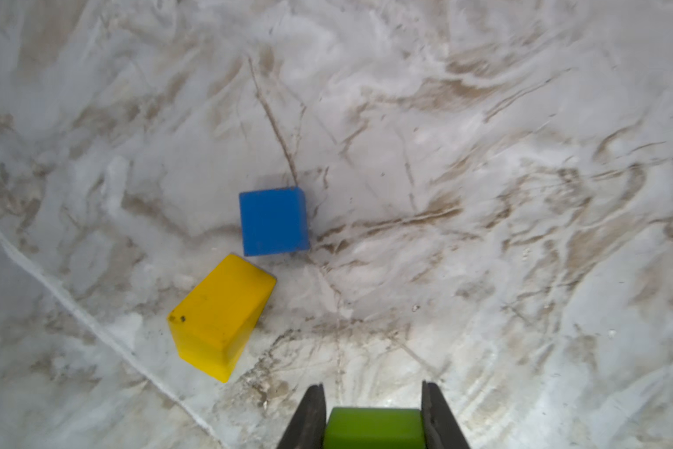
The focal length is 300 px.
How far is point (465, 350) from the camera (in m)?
0.157
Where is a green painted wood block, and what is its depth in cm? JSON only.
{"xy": [374, 437], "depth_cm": 7.4}
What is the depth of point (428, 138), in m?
0.162
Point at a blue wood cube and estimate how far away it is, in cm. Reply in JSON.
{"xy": [273, 222], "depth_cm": 14.6}
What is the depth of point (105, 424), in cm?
15.9
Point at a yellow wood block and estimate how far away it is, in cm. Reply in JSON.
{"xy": [221, 317], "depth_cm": 13.7}
